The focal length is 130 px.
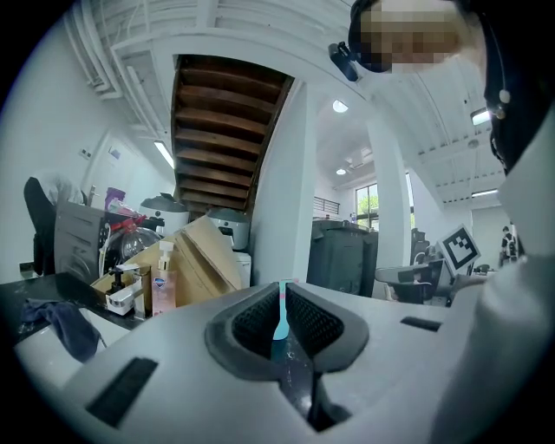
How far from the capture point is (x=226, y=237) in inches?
49.40

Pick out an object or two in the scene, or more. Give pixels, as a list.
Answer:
- spray bottle (130,244)

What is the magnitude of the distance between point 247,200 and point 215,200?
572 millimetres

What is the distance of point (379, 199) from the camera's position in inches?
41.40

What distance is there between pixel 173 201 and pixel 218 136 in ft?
3.23

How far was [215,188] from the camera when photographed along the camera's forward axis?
2.00m

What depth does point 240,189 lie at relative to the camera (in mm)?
2154

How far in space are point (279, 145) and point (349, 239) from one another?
1.28 metres

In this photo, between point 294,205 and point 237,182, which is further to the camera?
point 237,182

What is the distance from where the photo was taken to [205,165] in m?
1.72

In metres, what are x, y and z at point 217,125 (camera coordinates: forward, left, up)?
(1.289, 0.746, 1.144)

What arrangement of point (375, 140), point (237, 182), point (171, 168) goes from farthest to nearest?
point (171, 168), point (237, 182), point (375, 140)

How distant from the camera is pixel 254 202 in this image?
236.2 centimetres

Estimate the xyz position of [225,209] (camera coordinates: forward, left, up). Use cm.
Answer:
(136.3, 58.0, 11.5)

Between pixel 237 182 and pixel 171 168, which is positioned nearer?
pixel 237 182

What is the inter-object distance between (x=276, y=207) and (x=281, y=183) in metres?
0.22

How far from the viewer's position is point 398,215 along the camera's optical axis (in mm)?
857

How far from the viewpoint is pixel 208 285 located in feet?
1.11
